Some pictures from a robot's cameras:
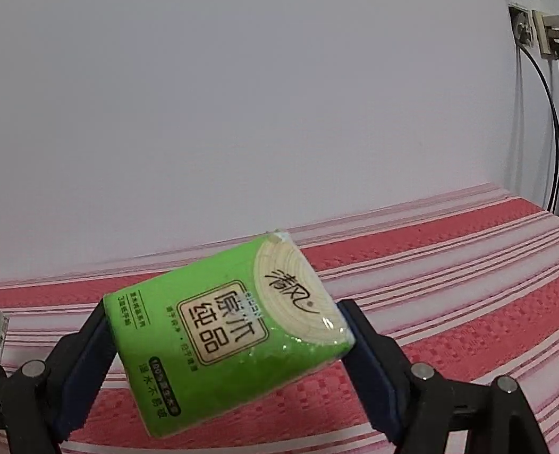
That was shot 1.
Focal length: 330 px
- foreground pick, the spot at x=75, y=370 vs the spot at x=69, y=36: the spot at x=75, y=370
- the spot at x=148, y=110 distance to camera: 0.326 m
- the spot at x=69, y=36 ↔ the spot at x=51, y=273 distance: 0.323 m
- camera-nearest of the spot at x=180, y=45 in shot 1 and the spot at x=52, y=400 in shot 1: the spot at x=52, y=400 in shot 1
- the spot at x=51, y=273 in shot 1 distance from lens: 0.391 m
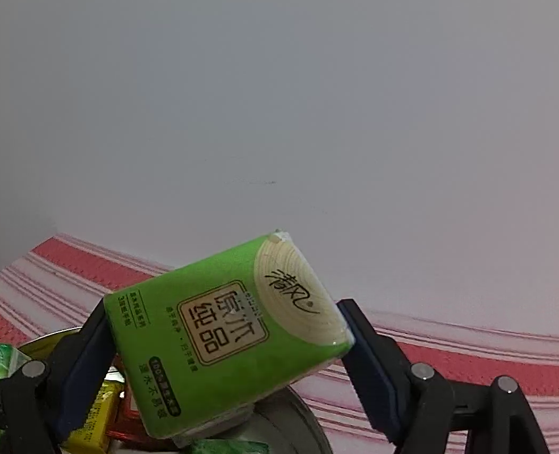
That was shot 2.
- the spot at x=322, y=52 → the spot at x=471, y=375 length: 0.430 m
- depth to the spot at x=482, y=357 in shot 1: 0.236 m
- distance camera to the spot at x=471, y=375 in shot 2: 0.349 m
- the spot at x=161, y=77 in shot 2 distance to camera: 0.383 m
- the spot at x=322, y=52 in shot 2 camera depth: 0.324 m
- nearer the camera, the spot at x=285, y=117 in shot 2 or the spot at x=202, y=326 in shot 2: the spot at x=202, y=326 in shot 2
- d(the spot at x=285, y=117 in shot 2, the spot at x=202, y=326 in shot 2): 0.314 m
